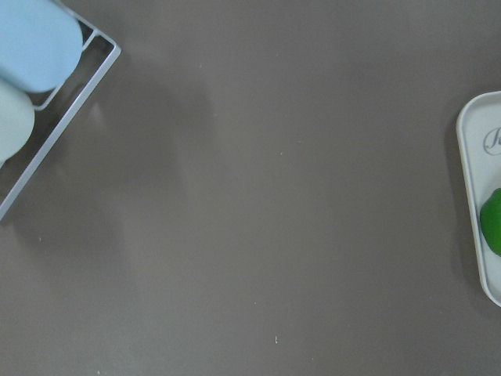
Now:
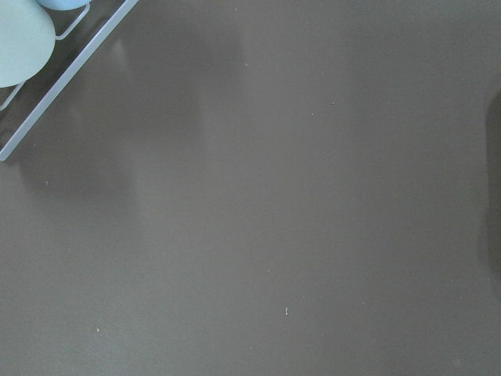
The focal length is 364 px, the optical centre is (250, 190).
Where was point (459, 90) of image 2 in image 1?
[416, 118]
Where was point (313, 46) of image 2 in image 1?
[275, 91]
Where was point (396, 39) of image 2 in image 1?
[352, 77]
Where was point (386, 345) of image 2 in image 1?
[372, 365]
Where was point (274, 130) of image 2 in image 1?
[246, 171]
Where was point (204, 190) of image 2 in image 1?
[187, 233]
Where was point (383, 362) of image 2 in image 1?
out of view
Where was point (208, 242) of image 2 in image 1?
[195, 282]
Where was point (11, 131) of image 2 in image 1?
[4, 194]
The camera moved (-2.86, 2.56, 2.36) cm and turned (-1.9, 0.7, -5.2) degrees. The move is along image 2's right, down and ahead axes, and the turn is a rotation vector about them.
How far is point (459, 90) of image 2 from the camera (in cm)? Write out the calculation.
Same point in image 1: (416, 118)
Lens distortion: small
With the camera's turn undone = (416, 118) rotated by (1.9, -0.7, 5.2) degrees = (418, 121)
Disparity in x = 418 - 459 = -41 px
Pixels from centre = 418 - 250 = 168 px
Depth = (focal length · move right - pixels from centre · move ahead) / disparity = (364 · (-2.86) - 168 · 2.36) / (-41) = (-1041.04 - 396.48) / (-41) = -1437.52 / (-41) = 35.1 cm
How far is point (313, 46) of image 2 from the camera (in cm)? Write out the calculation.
Same point in image 1: (275, 91)
Lens distortion: small
With the camera's turn undone = (275, 91) rotated by (1.9, -0.7, 5.2) degrees = (280, 81)
Disparity in y = 81 - 46 = 35 px
Pixels from centre = 81 - 190 = -109 px
Depth = (focal length · move down - pixels from centre · move ahead) / disparity = (364 · 2.56 - (-109) · 2.36) / 35 = (931.84 - (-257.24)) / 35 = 1189.08 / 35 = 34.0 cm
